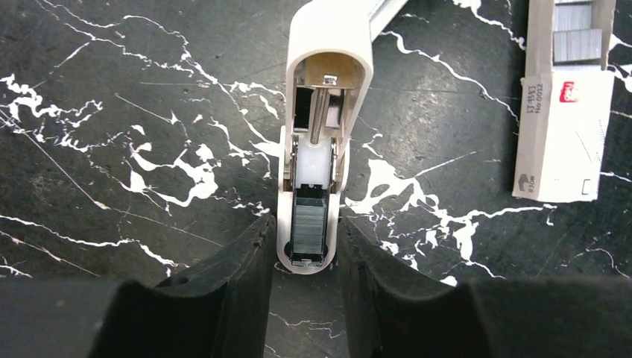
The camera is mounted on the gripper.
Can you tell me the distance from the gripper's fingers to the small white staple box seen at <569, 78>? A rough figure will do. That's about 12 cm.
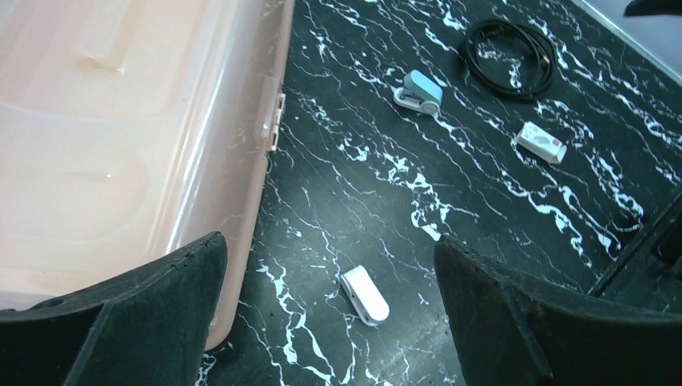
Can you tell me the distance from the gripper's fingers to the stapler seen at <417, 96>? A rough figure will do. That's about 40 cm.
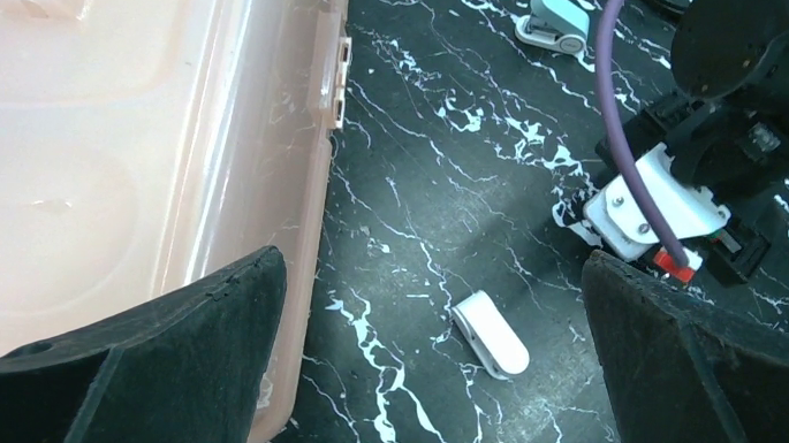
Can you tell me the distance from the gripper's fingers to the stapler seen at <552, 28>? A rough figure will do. That's about 38 cm.
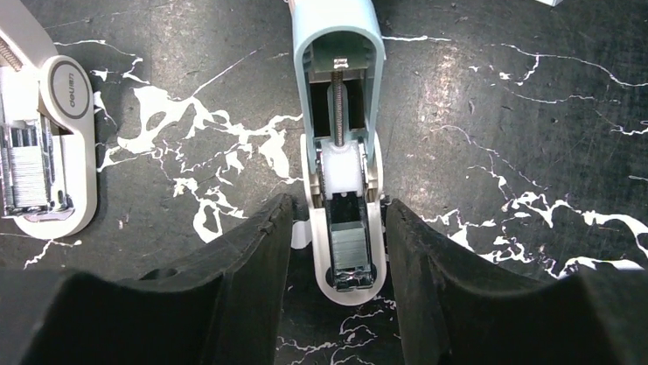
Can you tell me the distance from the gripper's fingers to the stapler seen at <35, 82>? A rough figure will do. That's about 11 cm.
